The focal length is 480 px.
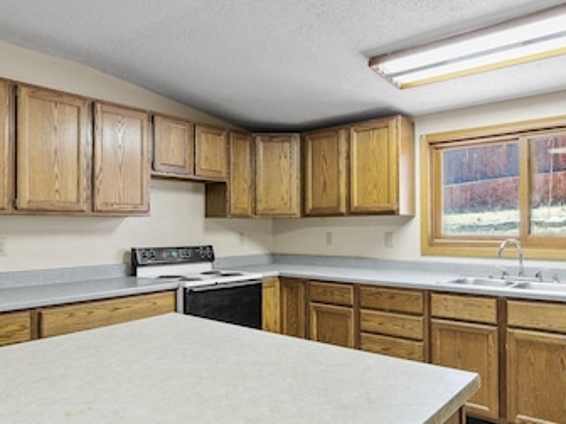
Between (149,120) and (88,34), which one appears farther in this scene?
(149,120)

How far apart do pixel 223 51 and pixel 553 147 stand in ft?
7.46

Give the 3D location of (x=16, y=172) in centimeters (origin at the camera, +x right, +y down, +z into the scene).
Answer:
(-153, -22, 267)

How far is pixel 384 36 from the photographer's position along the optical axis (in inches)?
101

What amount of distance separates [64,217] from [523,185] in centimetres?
315

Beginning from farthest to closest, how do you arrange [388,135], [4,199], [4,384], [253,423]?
[388,135], [4,199], [4,384], [253,423]

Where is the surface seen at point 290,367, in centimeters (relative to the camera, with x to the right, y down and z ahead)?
(2, 41, 122)

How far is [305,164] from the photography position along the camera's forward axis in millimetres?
4157

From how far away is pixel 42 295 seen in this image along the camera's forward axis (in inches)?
101

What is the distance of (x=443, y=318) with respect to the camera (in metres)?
3.01

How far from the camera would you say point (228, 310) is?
3351 millimetres

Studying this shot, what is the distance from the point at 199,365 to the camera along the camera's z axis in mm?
1237

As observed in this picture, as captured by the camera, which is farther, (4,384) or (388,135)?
(388,135)

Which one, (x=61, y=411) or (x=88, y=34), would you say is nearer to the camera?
(x=61, y=411)

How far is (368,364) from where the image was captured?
1261mm

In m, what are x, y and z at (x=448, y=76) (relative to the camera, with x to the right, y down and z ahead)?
(0.95, -0.77, 2.83)

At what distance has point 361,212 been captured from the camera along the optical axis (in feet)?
12.5

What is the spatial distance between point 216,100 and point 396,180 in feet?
4.99

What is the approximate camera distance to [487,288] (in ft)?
9.37

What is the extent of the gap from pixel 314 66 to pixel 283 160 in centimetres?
126

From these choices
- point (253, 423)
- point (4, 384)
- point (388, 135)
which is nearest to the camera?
point (253, 423)

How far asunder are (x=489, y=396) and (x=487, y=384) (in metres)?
0.07

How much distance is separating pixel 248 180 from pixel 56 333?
2.08 metres
